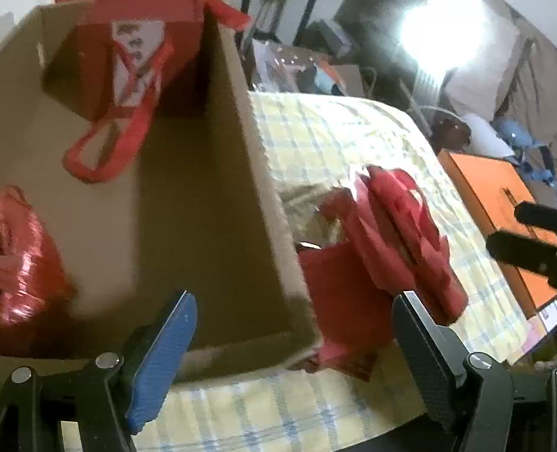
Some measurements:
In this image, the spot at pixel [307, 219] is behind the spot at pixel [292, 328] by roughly 181 millimeters.
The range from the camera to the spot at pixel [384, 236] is 223 millimeters.
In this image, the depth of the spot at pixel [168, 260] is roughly 246 millimeters.
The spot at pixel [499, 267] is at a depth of 365 millimeters.
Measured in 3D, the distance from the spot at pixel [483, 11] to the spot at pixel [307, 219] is 1153 millimeters.
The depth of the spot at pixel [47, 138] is 273 millimeters.
